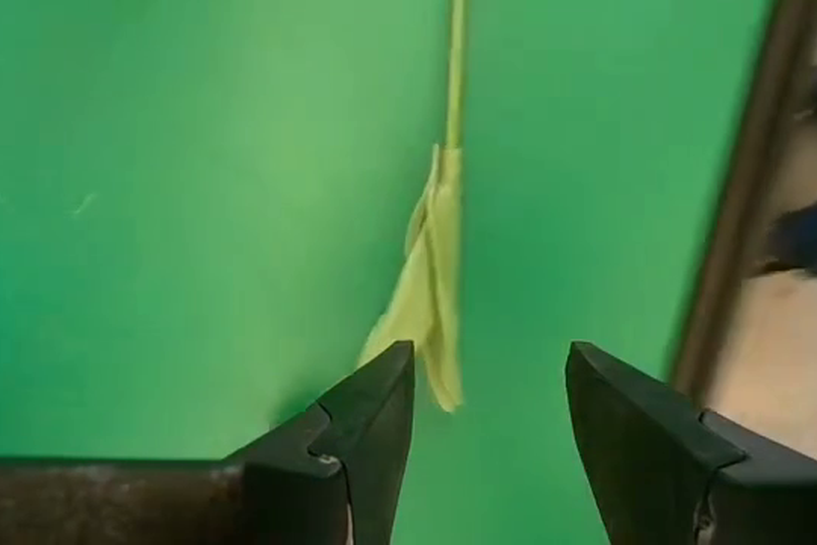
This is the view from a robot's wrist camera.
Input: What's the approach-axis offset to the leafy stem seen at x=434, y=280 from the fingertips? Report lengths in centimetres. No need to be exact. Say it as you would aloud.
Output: Seven centimetres
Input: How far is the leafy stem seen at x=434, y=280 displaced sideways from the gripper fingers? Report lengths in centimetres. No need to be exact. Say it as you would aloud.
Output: Left one centimetre
